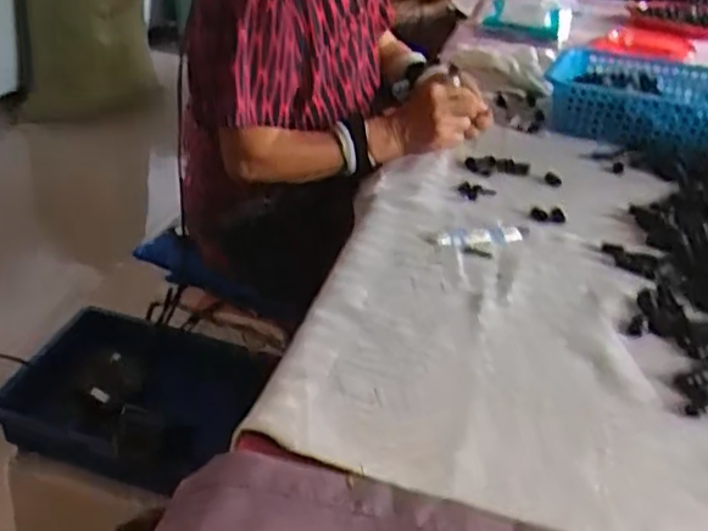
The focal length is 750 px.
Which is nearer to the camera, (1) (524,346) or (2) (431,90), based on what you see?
(1) (524,346)

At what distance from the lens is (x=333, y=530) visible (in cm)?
45.2

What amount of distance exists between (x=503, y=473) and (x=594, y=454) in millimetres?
74

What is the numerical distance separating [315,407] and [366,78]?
28.35 inches

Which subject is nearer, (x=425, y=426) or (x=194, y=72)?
(x=425, y=426)

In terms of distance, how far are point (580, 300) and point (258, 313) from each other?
1.616 feet

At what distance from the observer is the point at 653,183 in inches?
39.23

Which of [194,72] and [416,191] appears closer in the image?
[416,191]

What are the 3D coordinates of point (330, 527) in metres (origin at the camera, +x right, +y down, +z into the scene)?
(-0.015, 0.160, 0.454)

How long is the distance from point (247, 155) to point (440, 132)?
0.831 feet

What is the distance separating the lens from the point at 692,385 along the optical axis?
2.081 feet

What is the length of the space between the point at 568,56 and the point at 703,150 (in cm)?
29.9

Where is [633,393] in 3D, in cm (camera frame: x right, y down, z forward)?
(21.7, 10.2, 62.1)

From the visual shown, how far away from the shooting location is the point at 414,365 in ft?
2.051

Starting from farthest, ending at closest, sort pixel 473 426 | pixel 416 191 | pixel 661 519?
pixel 416 191 > pixel 473 426 > pixel 661 519

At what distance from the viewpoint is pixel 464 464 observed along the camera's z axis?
1.734 ft

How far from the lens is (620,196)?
0.962m

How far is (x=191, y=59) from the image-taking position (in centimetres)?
103.2

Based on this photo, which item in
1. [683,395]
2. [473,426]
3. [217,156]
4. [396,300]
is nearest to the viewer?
[473,426]

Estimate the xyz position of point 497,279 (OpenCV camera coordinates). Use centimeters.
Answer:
(13.6, 1.4, 74.5)

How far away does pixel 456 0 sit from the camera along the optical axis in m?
2.028

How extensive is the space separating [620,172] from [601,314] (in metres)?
0.386

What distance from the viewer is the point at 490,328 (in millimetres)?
679
